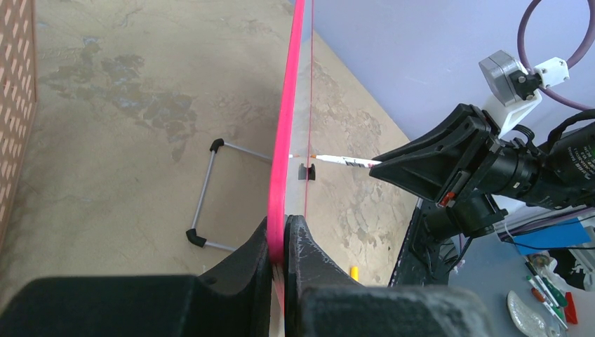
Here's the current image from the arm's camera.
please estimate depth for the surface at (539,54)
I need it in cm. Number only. 63.8
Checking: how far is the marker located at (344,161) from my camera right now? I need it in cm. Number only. 36.2
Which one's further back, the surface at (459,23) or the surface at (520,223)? surface at (520,223)
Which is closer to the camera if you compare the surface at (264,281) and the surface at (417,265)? surface at (264,281)
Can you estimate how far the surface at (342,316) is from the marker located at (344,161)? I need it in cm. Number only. 33.4
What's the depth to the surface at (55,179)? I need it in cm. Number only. 29.3
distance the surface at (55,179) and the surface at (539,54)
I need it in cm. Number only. 86.6
